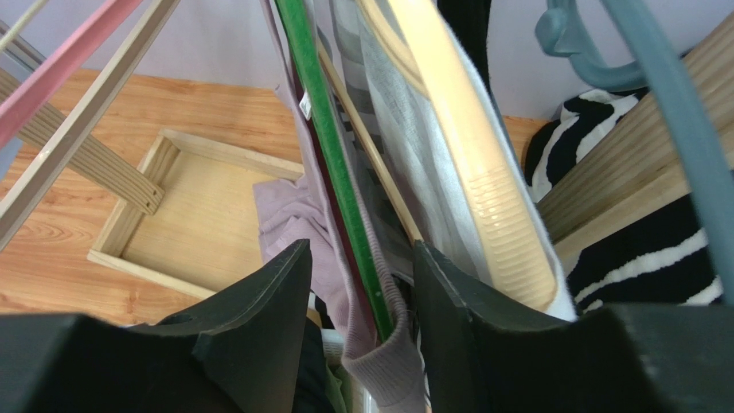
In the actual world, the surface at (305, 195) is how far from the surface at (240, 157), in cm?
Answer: 12.4 centimeters
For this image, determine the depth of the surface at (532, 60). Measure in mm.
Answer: 527 millimeters
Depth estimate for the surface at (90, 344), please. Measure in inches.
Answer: 1.4 inches
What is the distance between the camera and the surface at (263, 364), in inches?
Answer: 3.2 inches
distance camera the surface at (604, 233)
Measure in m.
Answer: 0.189 meters
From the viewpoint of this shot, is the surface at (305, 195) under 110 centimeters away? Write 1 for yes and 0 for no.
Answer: 1
